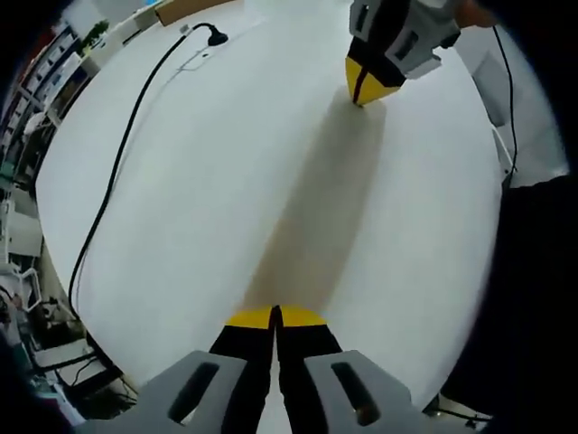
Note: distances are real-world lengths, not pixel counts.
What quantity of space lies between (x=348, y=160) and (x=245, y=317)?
157 mm

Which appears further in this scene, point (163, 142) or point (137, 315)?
point (163, 142)

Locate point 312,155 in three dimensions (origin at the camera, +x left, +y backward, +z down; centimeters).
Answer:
(-2.8, -17.1, -6.0)

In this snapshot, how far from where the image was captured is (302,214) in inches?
6.35

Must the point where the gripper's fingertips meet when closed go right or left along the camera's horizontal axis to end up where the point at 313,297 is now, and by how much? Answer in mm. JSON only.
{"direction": "right", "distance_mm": 28}

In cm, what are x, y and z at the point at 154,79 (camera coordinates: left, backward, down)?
(22.4, -20.8, -24.5)

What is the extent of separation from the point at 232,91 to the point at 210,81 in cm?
4.7

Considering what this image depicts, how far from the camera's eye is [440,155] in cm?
17.1

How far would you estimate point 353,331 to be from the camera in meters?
0.14

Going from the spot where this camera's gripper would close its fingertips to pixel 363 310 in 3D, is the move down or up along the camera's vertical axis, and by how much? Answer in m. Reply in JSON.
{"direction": "down", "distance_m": 0.031}

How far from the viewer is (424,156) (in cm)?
17.1

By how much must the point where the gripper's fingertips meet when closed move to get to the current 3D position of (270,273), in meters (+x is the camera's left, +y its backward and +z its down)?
(0.008, -0.029, -0.005)

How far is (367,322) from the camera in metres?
0.14

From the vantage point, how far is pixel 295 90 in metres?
0.19

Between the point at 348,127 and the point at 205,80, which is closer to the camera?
the point at 348,127

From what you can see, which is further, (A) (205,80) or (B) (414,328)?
(A) (205,80)

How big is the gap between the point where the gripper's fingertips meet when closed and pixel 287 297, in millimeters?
31

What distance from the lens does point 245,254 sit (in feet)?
0.52

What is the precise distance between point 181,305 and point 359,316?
0.17 meters

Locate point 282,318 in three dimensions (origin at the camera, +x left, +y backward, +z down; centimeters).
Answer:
(0.0, -8.6, 5.0)

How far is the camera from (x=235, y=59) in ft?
0.67

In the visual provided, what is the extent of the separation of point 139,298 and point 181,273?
0.07 metres

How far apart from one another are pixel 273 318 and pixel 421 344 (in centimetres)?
18.5

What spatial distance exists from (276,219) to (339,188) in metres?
0.06

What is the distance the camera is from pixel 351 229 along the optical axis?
0.16 metres
